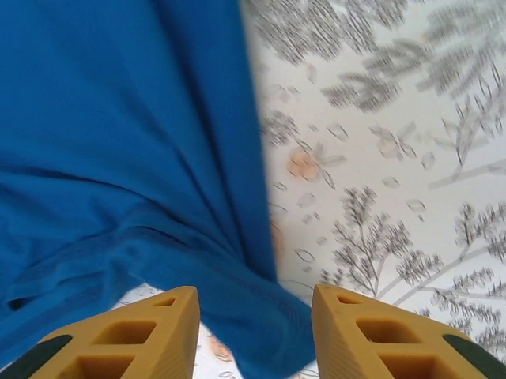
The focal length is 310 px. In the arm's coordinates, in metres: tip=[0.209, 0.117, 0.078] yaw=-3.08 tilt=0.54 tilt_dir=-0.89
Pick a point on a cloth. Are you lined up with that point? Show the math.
Cloth: pixel (132, 181)
Going straight down, the gripper lands at: (299, 253)
Error right in the picture ≈ -0.089 m
Error up in the picture ≈ 0.037 m
Picture right, in the arm's axes = (cos(yaw), sin(yaw)) = (cos(-3.08), sin(-3.08)) = (-0.998, -0.062)
Picture up, in the arm's axes = (-sin(yaw), cos(yaw)) = (0.062, -0.998)
Move = error right × picture right + error up × picture up = -0.089 × (-0.998, -0.062) + 0.037 × (0.062, -0.998) = (0.091, -0.031) m
Goal = tip + move = (0.209, 0.117) + (0.091, -0.031) = (0.300, 0.086) m
Length of the move = √(0.091² + (-0.031)²) = 0.096 m
Lined up (within 0.02 m)? 0.096 ≥ 0.02, so no
